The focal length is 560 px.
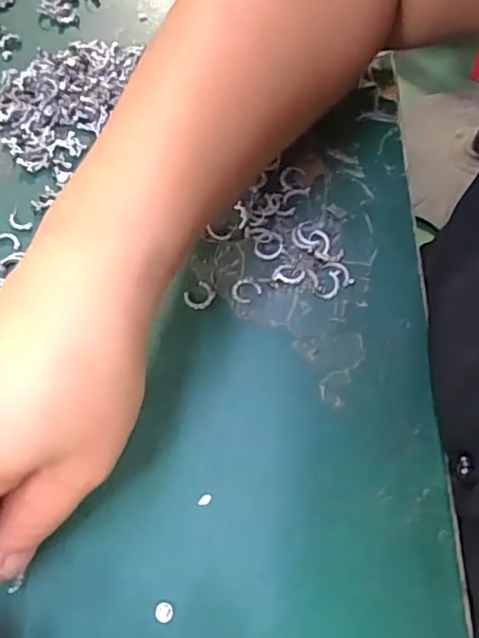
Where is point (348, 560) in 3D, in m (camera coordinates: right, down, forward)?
(0.038, 0.086, 0.209)

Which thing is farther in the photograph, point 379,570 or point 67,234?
point 379,570

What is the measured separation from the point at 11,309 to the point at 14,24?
0.250 metres

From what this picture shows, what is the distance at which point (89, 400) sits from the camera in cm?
15.9

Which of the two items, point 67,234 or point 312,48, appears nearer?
point 67,234

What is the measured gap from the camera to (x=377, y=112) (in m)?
0.290

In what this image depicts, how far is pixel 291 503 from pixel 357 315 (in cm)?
8.3

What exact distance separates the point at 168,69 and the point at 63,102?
13.0 cm

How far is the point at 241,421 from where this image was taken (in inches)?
9.06

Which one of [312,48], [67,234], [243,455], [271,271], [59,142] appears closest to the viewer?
[67,234]

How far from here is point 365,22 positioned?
0.212 metres

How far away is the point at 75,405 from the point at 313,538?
0.107 metres

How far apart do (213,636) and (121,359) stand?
0.352ft

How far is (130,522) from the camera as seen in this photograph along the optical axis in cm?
21.4

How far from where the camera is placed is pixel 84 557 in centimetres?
21.0

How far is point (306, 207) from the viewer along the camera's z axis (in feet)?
0.875

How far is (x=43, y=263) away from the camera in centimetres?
16.7

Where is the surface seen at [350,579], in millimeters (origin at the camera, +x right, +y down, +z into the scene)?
(38, 91, 206)

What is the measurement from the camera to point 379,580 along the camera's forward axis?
20.6 centimetres

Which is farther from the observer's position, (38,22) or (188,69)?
(38,22)

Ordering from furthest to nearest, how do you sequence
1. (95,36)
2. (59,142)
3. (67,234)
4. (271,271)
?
(95,36), (59,142), (271,271), (67,234)

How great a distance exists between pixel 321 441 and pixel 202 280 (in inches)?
3.40

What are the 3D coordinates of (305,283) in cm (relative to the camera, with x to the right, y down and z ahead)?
(2.9, -1.7, 25.1)
